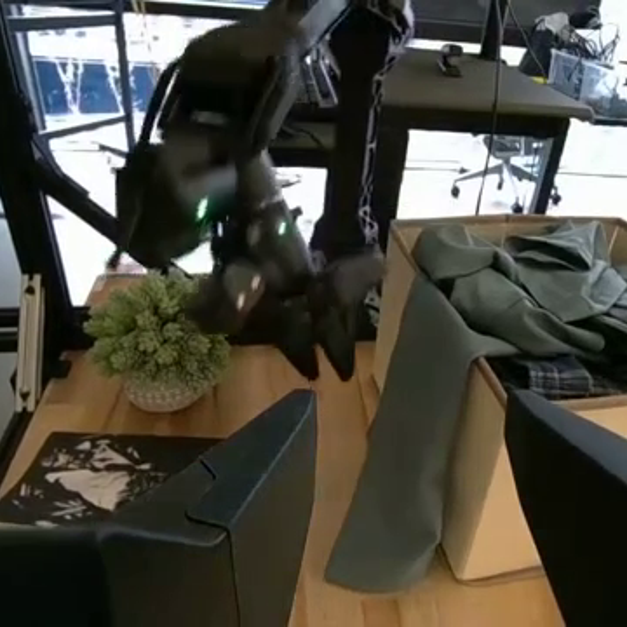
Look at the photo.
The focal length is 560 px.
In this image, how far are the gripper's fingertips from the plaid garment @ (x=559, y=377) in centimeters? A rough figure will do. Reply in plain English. 31 centimetres from the fingertips.
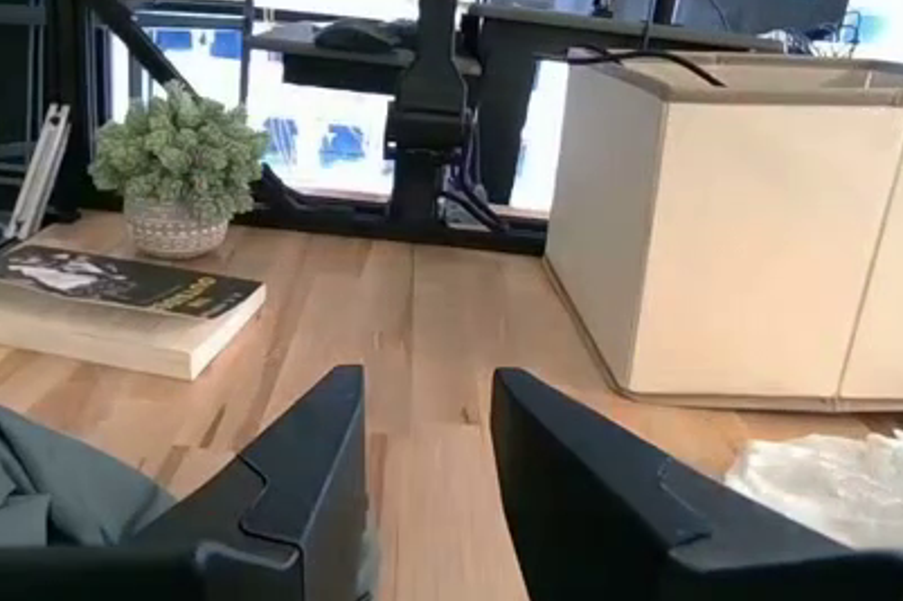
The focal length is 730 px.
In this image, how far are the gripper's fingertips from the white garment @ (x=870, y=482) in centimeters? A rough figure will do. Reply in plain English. 33 centimetres from the fingertips.
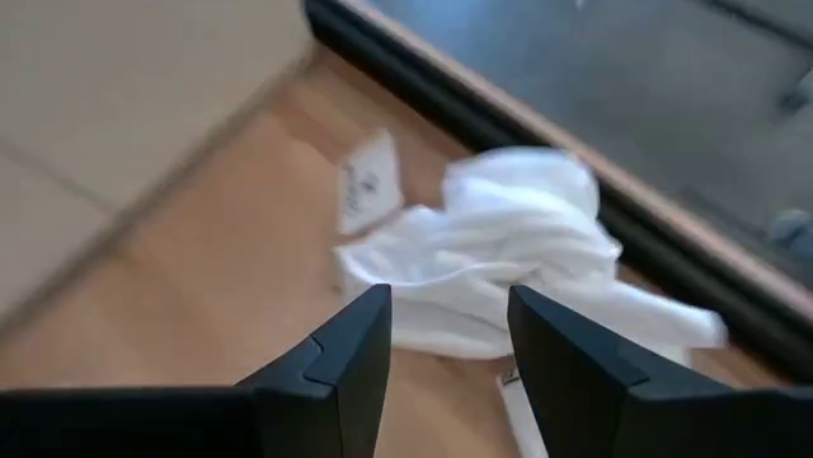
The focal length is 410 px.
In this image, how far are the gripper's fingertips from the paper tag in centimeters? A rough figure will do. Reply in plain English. 13 centimetres from the fingertips.
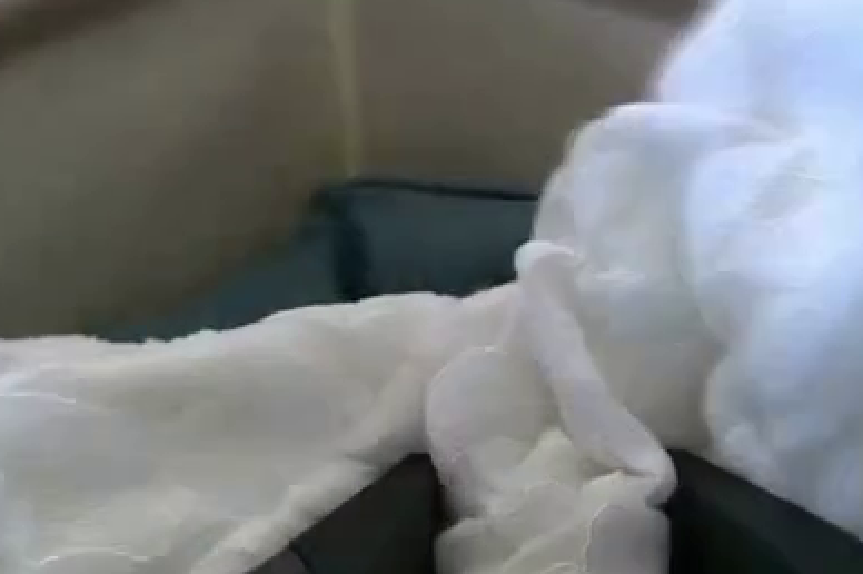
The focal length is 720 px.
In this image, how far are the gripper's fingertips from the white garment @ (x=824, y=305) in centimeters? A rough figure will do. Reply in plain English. 5 centimetres from the fingertips.
